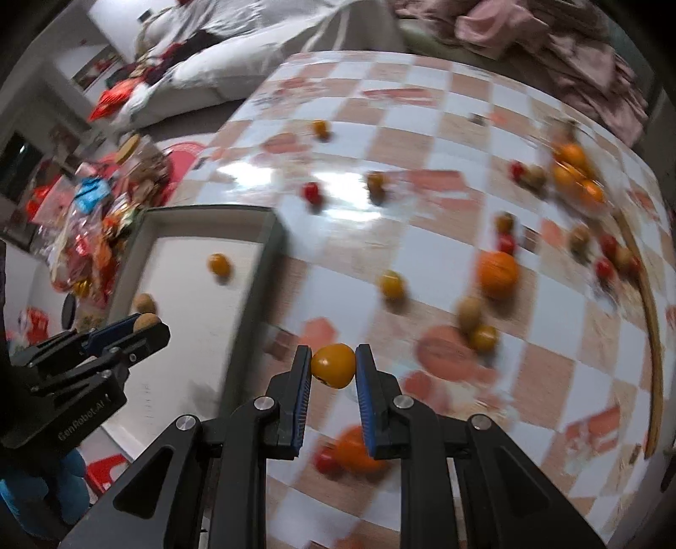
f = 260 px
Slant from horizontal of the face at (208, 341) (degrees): 3°
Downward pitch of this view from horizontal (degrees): 67°
